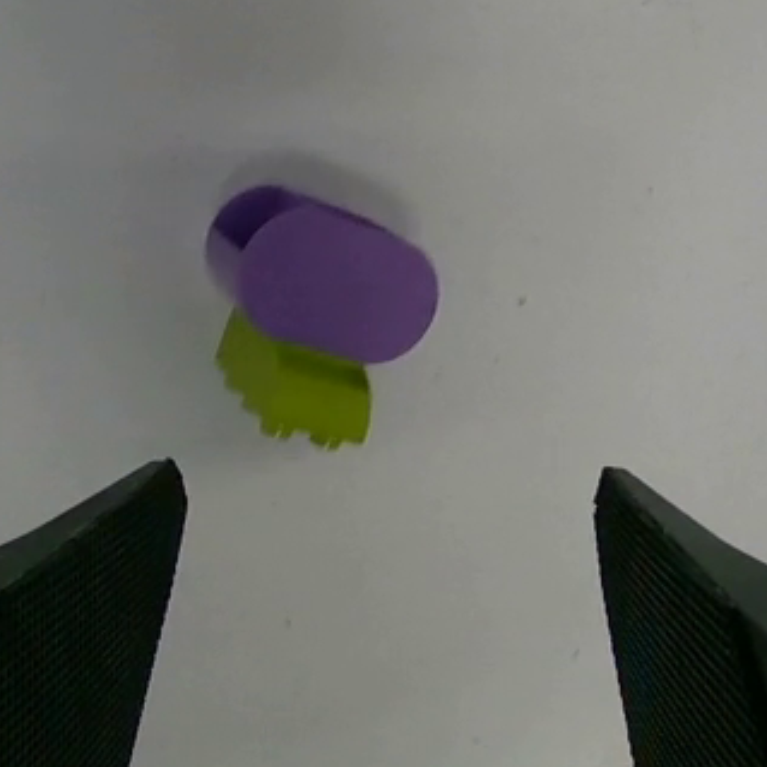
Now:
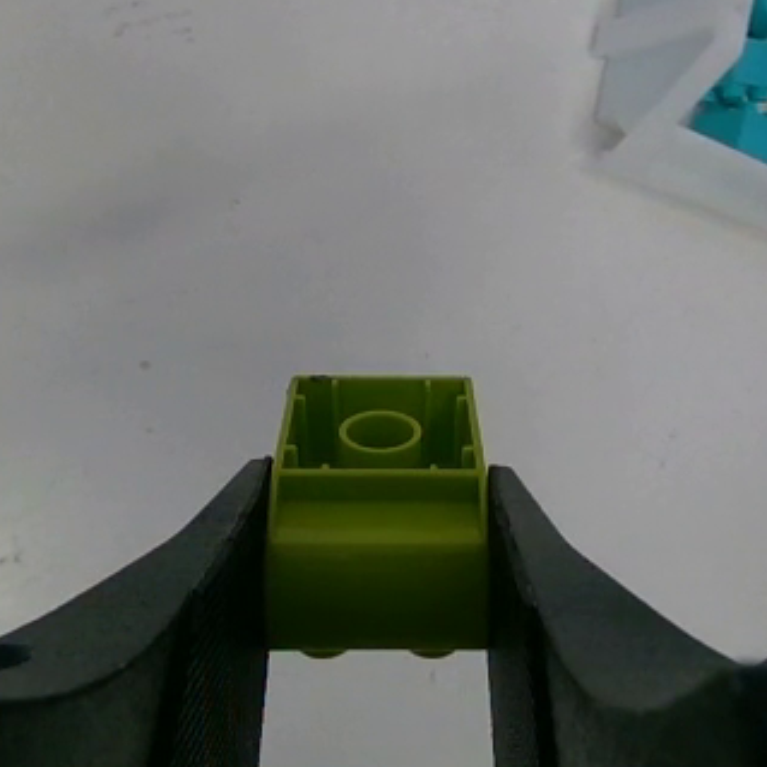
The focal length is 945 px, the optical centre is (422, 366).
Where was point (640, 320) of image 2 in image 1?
out of view
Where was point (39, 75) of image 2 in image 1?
[573, 13]
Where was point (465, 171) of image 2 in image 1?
out of view
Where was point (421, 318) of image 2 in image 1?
[721, 349]
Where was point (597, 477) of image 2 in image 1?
[765, 535]
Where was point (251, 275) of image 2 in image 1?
[628, 259]
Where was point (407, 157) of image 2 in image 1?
out of view
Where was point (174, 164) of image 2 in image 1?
[625, 138]
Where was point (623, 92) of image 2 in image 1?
out of view
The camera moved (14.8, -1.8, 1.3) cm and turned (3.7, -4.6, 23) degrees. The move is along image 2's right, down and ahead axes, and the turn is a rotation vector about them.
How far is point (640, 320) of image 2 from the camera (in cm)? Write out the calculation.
Same point in image 1: out of view, so can't triangulate
Estimated depth ≈ 42.6 cm
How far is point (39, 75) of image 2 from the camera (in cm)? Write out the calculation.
Same point in image 1: (573, 13)
Lens distortion: small
With the camera's turn undone = (573, 13) rotated by (-3.7, 4.6, -23) degrees = (508, 31)
Disparity in x = 508 - 39 = 469 px
Pixels from centre = 508 - 422 = 86 px
Depth = (focal length * move right - pixels from centre * move ahead) / disparity = (945 * 14.8 - 86 * 1.3) / 469 = (13986 - 111.8) / 469 = 13874.2 / 469 = 29.6 cm
